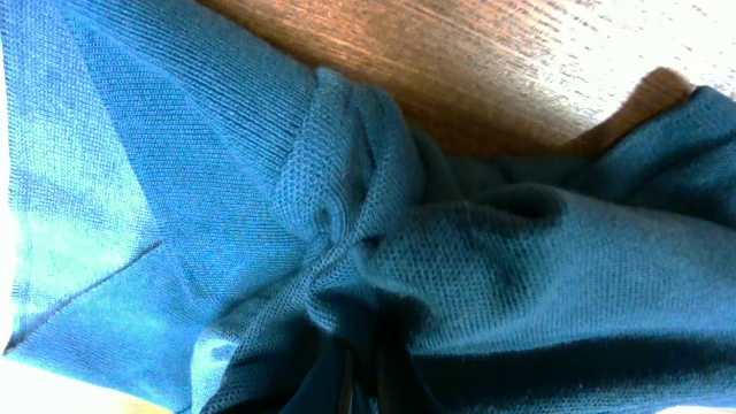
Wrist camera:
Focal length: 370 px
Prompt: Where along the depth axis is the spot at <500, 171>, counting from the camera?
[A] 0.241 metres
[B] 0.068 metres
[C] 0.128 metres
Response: C

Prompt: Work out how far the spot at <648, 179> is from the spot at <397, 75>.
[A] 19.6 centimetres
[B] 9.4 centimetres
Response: B

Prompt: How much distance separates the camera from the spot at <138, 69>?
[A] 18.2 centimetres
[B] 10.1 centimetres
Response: B

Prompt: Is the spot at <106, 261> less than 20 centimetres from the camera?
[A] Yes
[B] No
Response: A

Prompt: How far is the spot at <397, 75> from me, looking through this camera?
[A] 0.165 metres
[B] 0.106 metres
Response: B

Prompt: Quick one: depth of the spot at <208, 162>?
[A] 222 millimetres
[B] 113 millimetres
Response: B

